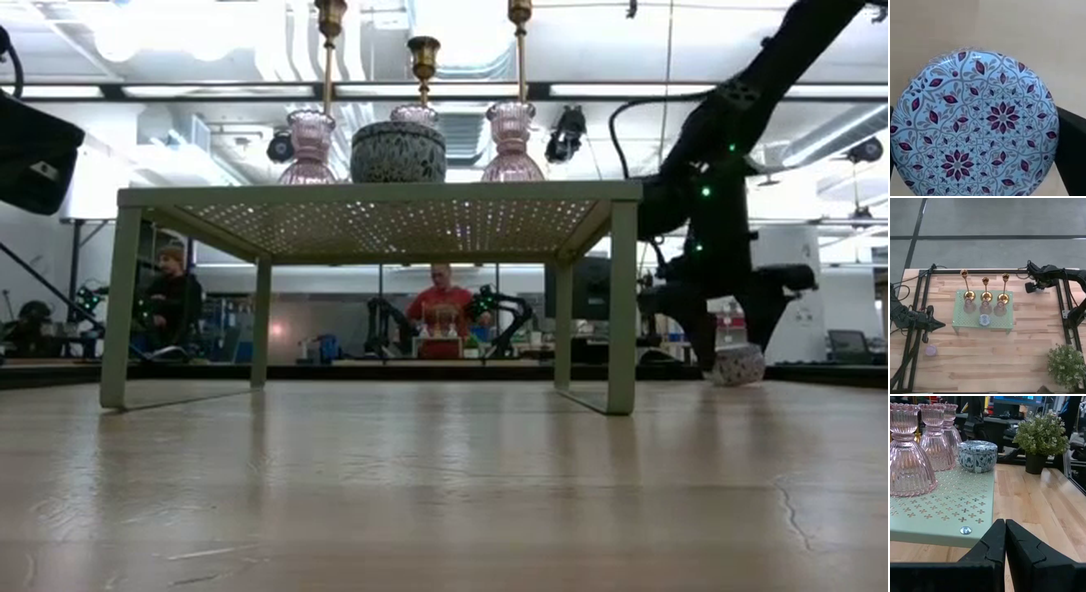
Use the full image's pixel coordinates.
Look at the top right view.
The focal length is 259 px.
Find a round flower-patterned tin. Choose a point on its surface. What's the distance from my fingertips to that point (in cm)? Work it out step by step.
Where the fingertips would meet: pixel (978, 122), depth ≈ 10.9 cm
Round flower-patterned tin: pixel (973, 140), depth ≈ 9.1 cm
Forward = object depth - fingertip depth = 9.1 - 10.9 = -1.8 cm
Right of the fingertips ≈ -0.3 cm
Down from the fingertips ≈ 0.3 cm
Total distance = sqrt(forward^2 + right^2 + down^2) = sqrt((-1.8)^2 + (-0.3)^2 + 0.3^2) = 1.8 cm
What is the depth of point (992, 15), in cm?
11.9
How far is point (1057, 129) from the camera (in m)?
0.093
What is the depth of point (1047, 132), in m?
0.091
